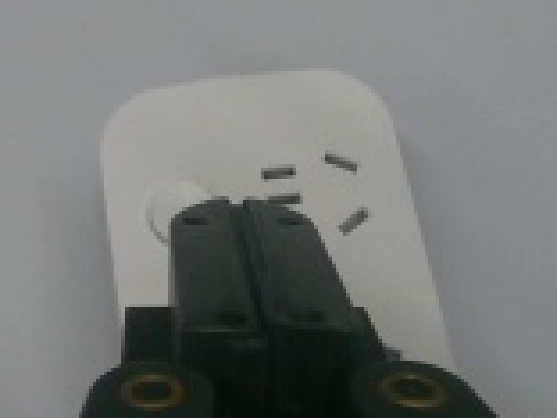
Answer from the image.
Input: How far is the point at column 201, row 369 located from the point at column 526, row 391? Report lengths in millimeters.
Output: 145 mm
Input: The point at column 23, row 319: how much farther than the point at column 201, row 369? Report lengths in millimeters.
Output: 109 mm
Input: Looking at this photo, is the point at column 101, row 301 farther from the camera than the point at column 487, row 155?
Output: No
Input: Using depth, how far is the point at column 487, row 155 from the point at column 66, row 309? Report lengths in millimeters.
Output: 119 mm
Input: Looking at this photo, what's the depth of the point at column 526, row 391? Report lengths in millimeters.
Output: 201 mm
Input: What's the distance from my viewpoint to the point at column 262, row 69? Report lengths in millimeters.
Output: 217 mm
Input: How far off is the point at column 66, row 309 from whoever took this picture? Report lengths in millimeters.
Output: 187 mm
